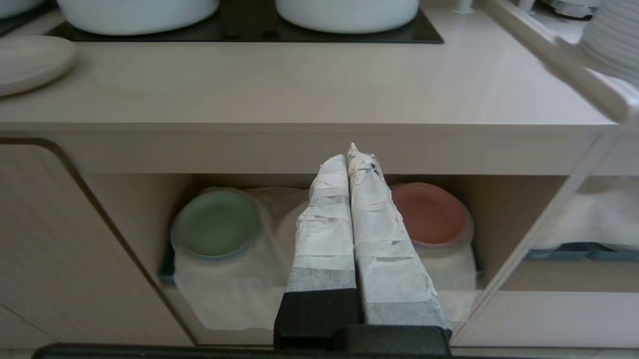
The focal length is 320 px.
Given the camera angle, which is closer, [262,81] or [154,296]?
[262,81]

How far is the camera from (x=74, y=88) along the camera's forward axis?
490 millimetres

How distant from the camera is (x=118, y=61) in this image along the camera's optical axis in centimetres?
55.3

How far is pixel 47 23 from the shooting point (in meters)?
0.680

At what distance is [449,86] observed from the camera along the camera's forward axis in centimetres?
49.6

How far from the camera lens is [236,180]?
939 mm

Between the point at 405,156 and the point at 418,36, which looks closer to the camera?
the point at 405,156

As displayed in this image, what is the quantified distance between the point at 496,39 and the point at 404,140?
0.364 metres

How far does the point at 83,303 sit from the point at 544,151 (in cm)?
102.3

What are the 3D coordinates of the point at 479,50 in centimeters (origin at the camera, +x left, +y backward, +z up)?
(-29.4, -59.3, 23.8)

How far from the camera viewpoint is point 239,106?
45.6 centimetres

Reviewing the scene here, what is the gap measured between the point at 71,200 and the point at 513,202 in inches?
32.14

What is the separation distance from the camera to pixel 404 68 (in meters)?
0.537

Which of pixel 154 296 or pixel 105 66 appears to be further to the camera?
pixel 154 296

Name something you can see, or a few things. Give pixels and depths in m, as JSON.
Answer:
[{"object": "green plate", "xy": [216, 222], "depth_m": 0.826}, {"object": "white cloth", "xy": [223, 289], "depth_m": 0.766}, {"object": "open shelf", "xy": [505, 218], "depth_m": 0.693}]

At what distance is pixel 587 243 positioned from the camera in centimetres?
80.6

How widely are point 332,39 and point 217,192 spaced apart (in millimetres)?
495

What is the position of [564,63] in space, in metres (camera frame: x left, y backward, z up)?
(-0.399, -0.523, 0.190)
